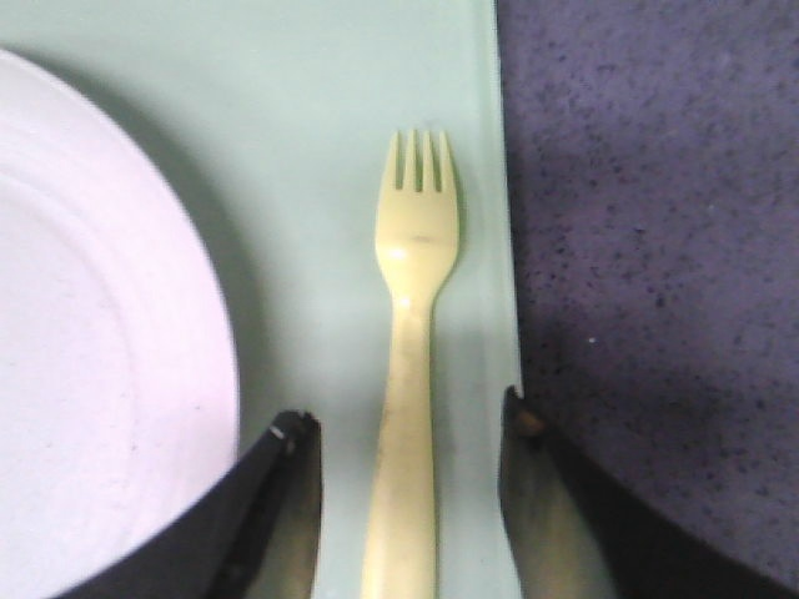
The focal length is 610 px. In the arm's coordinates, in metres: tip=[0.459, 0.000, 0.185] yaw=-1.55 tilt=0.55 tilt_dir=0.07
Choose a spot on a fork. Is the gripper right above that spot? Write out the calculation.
Fork: at (417, 217)
Spot straight below the gripper: (417, 434)
Error right in the image ≈ 0.002 m
Error up in the image ≈ 0.066 m
Image right, in the arm's axes = (cos(yaw), sin(yaw)) = (cos(-1.55), sin(-1.55)) = (0.021, -1.000)
Image up, in the arm's axes = (-sin(yaw), cos(yaw)) = (1.000, 0.021)
Move = error right * image right + error up * image up = 0.002 * (0.021, -1.000) + 0.066 * (1.000, 0.021) = (0.066, -0.001) m
New position = tip + move = (0.459, 0.000) + (0.066, -0.001) = (0.525, -0.001) m
Length of the move = sqrt(0.066^2 + (-0.001)^2) = 0.066 m
Lined up (within 0.02 m)? 0.066 >= 0.02, so no
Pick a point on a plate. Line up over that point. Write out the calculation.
Plate: at (120, 402)
Spot straight below the gripper: (417, 434)
Error right in the image ≈ -0.089 m
Error up in the image ≈ 0.012 m
Image right, in the arm's axes = (cos(yaw), sin(yaw)) = (cos(-1.55), sin(-1.55)) = (0.021, -1.000)
Image up, in the arm's axes = (-sin(yaw), cos(yaw)) = (1.000, 0.021)
Move = error right * image right + error up * image up = -0.089 * (0.021, -1.000) + 0.012 * (1.000, 0.021) = (0.010, 0.089) m
New position = tip + move = (0.459, 0.000) + (0.010, 0.089) = (0.469, 0.089) m
Length of the move = sqrt(0.010^2 + 0.089^2) = 0.090 m
Lined up before the move (within 0.02 m)? 0.090 >= 0.02, so no
